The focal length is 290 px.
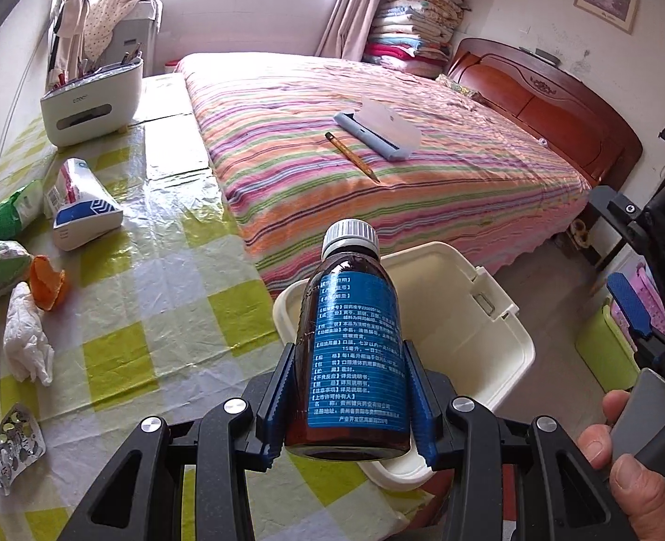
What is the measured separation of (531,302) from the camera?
1024 mm

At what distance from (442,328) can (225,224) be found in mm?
275

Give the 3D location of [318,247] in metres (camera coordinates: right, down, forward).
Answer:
(-0.016, -0.026, 0.328)

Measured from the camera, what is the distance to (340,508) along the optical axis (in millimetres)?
126

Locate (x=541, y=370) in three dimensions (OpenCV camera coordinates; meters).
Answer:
(0.758, 0.357, 0.802)

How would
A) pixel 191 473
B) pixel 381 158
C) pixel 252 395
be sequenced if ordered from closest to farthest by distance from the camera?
pixel 252 395 < pixel 191 473 < pixel 381 158

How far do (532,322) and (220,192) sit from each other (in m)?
1.170

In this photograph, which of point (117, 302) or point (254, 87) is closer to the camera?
point (117, 302)

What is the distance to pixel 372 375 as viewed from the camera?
0.271 feet

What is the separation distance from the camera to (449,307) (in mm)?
320

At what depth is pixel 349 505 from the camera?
12.8cm

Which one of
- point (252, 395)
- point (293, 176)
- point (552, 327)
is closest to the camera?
point (252, 395)

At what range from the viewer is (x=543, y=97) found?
1.366m

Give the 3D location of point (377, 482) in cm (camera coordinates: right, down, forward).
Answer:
(2.6, 12.7, 13.8)

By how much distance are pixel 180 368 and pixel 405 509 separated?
7.40 inches

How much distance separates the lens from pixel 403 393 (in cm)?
8.6

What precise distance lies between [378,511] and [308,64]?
130.0cm

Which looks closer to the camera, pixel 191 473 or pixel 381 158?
pixel 191 473

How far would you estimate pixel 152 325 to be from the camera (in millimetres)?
179

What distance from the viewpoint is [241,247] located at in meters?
0.249

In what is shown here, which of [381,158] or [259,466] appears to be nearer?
[259,466]

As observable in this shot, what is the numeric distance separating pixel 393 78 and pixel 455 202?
1156 mm

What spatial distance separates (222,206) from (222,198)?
1.8 centimetres
